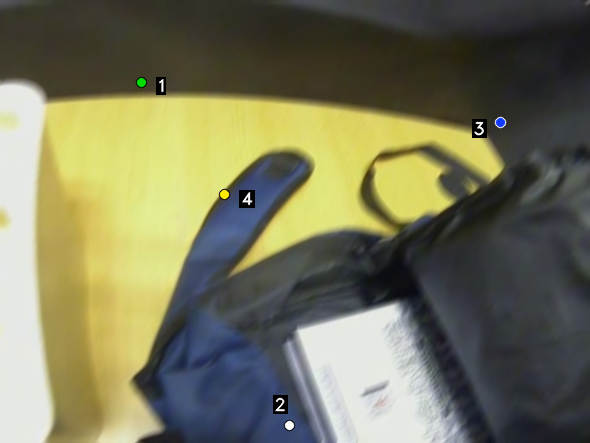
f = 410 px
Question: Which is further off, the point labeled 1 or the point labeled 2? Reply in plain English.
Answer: My answer is the point labeled 1.

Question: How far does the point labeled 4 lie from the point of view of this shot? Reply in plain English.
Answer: It's 16 inches away.

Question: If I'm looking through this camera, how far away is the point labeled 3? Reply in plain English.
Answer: The depth is 24 inches.

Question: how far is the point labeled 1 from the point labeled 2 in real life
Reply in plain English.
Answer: I get 17 inches.

